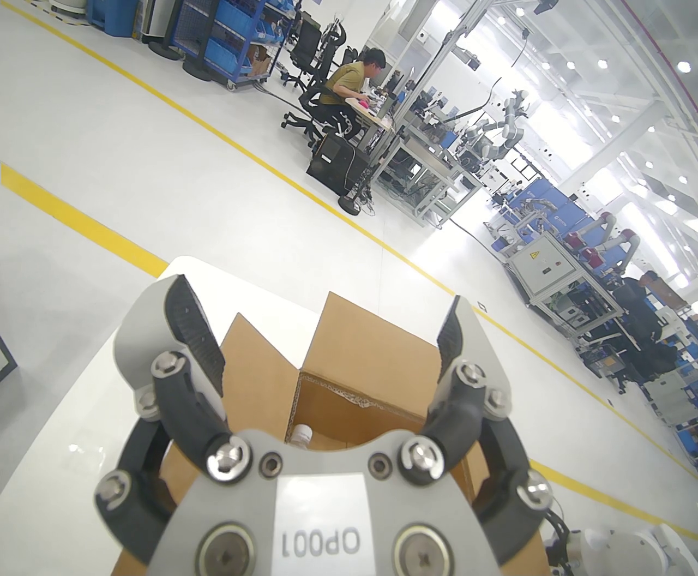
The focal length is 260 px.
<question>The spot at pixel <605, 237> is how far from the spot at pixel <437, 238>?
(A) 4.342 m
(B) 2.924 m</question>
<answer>B</answer>
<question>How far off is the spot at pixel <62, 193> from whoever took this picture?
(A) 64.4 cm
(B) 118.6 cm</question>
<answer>B</answer>
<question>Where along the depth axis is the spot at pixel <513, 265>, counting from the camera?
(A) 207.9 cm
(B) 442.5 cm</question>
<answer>B</answer>
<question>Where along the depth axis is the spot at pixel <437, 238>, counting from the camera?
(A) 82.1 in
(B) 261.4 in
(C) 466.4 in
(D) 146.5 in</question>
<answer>D</answer>
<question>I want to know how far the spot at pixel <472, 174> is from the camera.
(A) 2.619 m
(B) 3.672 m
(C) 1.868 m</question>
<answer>B</answer>
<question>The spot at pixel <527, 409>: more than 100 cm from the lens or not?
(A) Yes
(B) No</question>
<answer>A</answer>
